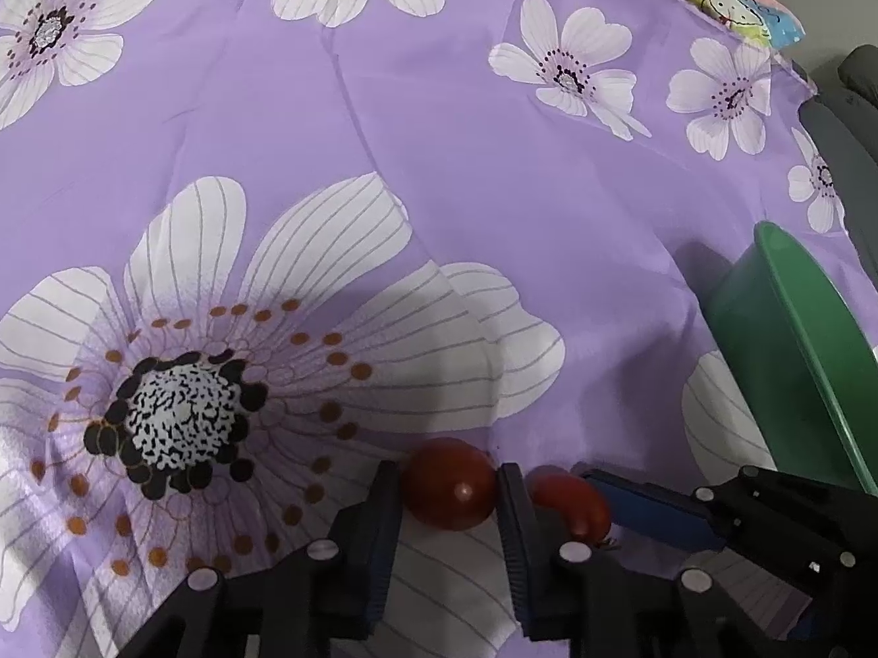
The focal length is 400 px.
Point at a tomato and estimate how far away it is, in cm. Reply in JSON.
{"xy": [447, 479], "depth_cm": 11.1}
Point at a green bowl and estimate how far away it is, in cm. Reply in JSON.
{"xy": [791, 343], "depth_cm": 13.4}
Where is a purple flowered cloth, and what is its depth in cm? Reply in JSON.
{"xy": [264, 218], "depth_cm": 15.2}
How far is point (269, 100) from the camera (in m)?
0.19
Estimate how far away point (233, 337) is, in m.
0.11
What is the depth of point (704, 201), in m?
0.36
